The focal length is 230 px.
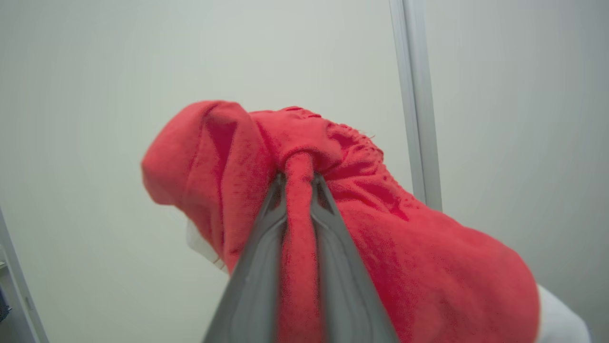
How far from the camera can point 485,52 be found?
528 millimetres

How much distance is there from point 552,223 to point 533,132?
0.251m

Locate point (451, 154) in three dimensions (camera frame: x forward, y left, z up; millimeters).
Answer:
(548, -352, 29)

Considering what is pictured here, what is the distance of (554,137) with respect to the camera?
55.5 centimetres

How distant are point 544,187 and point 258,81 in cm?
75.5

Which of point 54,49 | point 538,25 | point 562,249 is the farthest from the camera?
point 562,249

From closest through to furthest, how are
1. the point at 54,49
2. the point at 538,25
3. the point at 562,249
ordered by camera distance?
1. the point at 54,49
2. the point at 538,25
3. the point at 562,249

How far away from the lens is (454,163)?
1.805 feet

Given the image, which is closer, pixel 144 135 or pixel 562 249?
pixel 144 135

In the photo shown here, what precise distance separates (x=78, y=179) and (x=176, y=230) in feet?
0.809

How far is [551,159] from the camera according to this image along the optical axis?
56.0 centimetres

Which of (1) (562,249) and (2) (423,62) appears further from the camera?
(1) (562,249)

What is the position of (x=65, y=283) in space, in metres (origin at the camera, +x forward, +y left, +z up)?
(0.521, 0.566, -0.277)

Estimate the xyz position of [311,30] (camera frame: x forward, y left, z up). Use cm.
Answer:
(51.5, -1.8, 30.6)

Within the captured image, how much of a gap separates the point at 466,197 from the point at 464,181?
42 millimetres

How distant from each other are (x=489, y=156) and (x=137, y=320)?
0.937 meters

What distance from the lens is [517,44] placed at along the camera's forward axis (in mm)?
526

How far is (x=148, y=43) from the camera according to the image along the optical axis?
493 millimetres

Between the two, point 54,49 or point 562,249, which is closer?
point 54,49

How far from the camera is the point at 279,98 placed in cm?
52.1

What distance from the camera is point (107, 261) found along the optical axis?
52.3cm

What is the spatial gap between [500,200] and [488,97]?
0.833 feet

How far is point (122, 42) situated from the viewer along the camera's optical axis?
0.489 meters
